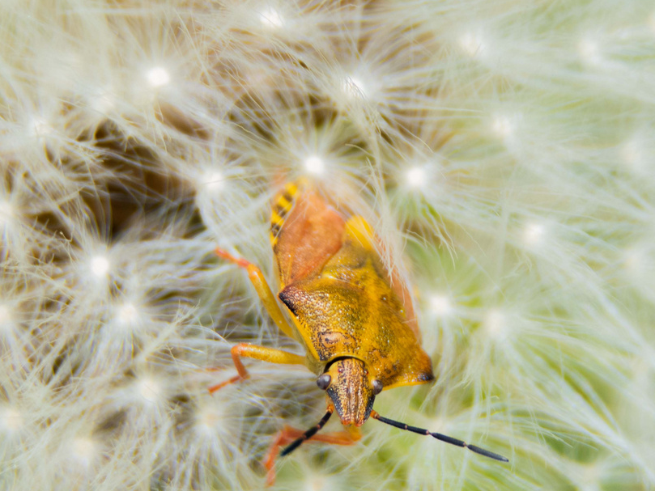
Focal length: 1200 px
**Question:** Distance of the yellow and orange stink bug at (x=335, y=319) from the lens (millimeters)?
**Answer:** 50 mm.

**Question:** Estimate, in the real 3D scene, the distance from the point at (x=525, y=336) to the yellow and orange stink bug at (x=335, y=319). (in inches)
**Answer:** 0.4 in.

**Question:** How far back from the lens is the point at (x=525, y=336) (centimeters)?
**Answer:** 5.7 cm.

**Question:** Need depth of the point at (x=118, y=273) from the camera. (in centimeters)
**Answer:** 5.5 cm.

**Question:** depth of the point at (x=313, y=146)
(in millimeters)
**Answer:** 55 mm.

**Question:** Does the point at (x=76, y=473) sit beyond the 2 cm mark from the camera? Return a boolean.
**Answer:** True

